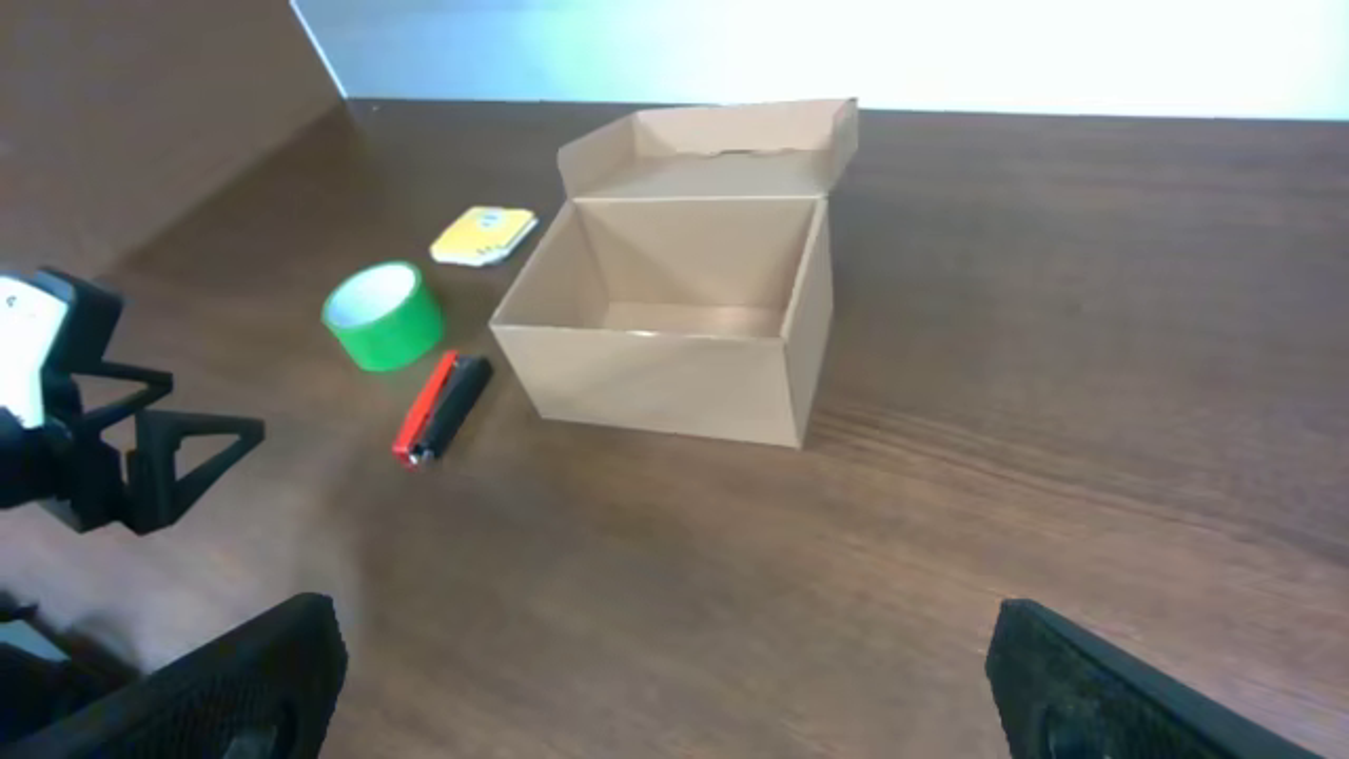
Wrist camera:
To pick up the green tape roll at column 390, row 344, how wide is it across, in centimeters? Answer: 8 cm.
